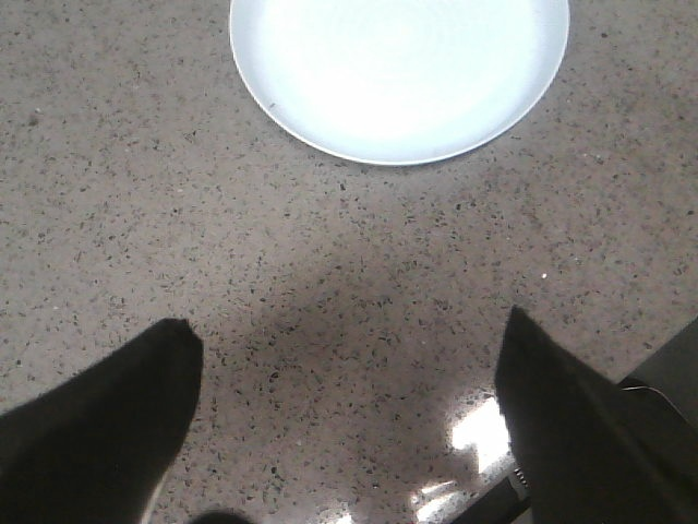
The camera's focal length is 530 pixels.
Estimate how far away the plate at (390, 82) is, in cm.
27.7
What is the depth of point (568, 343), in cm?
25.7
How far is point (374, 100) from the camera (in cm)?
29.8
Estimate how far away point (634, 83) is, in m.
0.296
